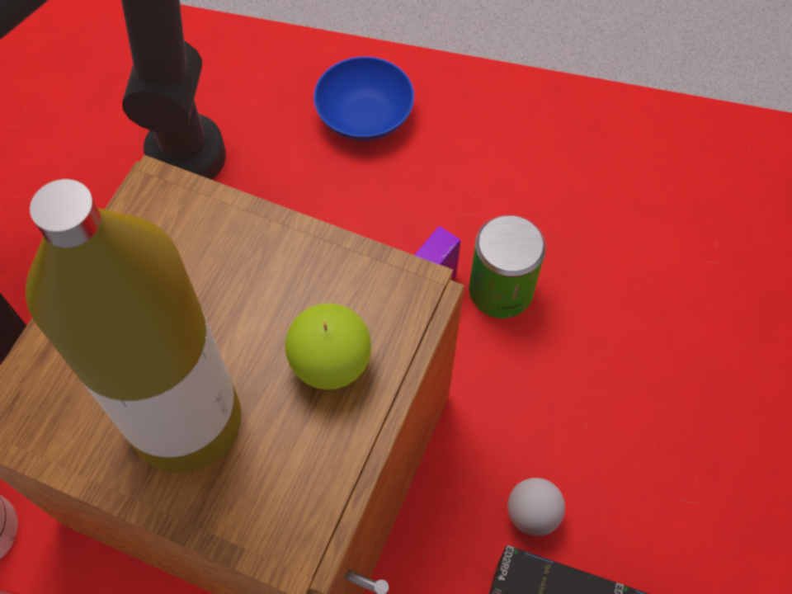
In terms of depth, which comes first from the camera: the bottle at column 131, row 328 or the surface at column 440, row 384? The bottle at column 131, row 328.
Give me the direct distance from the surface at column 440, row 384 to the ball at column 536, row 506. I need it in millimetres. Roughly 152mm.
Depth of the ball at column 536, row 506 from the viewer, in millimetres? Roughly 920mm.
For this image, determine the depth of the can at column 506, row 266. I need it in millimetres. Roughly 979mm.
Give me the range from the camera to the bowl at column 364, row 98. I need it in millimetres. Roughly 1209mm.
Distance from the bottle at column 131, row 328 to the bowl at column 364, row 98, in millimetres? Roughly 750mm.
Looking at this photo, what's the depth of the surface at column 238, row 382, in millimetres? Roughly 759mm.
